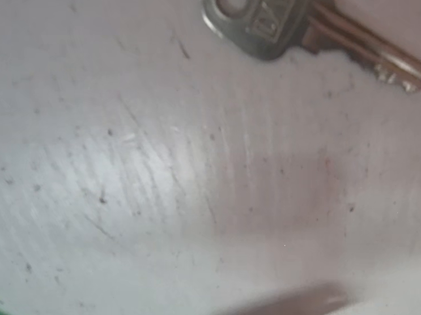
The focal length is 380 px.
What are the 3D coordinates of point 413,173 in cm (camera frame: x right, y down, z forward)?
(5.6, 0.3, 9.6)

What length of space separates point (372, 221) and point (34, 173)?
91mm

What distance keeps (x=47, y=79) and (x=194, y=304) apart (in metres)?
0.07

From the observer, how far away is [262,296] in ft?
0.40

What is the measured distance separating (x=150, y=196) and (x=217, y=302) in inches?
1.58

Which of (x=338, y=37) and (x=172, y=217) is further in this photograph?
(x=172, y=217)

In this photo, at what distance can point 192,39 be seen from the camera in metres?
0.09

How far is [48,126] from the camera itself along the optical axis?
4.29 inches

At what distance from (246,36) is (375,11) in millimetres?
30

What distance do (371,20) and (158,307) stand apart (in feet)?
0.34

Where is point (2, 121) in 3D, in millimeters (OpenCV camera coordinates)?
(-46, -7, 110)

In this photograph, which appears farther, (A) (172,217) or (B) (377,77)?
(A) (172,217)

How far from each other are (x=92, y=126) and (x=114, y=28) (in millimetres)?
23

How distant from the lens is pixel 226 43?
9.3 cm

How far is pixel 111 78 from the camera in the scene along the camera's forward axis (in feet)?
0.33

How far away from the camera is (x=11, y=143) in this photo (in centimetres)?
11.3

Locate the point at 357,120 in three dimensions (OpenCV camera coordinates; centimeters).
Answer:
(3.7, -0.9, 9.3)

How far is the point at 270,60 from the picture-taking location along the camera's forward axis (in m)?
0.09

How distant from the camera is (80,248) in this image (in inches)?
4.86

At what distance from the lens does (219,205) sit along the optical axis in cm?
11.0
